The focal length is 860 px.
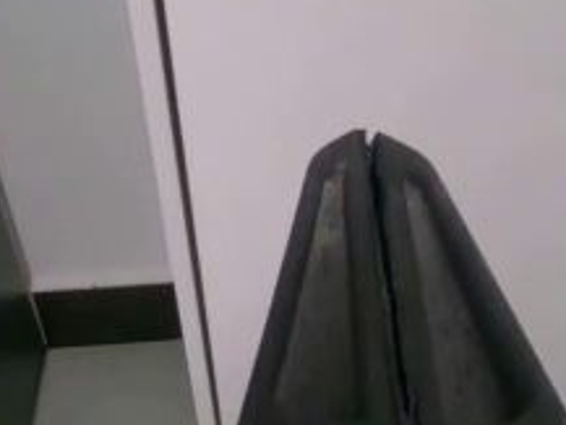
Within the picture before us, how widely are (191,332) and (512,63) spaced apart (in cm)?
20.3

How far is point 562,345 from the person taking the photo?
1.470 feet

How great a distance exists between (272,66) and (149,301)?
47.8 cm

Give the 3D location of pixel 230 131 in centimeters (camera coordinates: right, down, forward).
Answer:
(-2.1, -3.3, 34.8)

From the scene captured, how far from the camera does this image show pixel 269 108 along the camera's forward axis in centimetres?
34.2

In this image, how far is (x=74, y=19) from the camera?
0.597 meters

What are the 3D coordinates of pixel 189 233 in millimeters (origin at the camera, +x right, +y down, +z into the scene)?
(-42, 10, 385)

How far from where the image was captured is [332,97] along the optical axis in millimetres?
341

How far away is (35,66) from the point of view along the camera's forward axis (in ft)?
2.033

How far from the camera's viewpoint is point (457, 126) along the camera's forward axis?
0.353 m

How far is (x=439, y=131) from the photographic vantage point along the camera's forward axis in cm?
35.4

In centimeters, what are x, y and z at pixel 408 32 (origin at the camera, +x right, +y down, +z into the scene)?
(4.8, -6.9, 32.3)

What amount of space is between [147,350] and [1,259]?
0.176 metres

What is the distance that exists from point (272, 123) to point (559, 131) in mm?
123

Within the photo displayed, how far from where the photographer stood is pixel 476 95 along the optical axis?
1.127ft

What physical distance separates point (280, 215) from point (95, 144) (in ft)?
1.070

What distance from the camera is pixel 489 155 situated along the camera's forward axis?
0.364 meters

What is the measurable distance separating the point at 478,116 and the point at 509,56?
2.9 cm
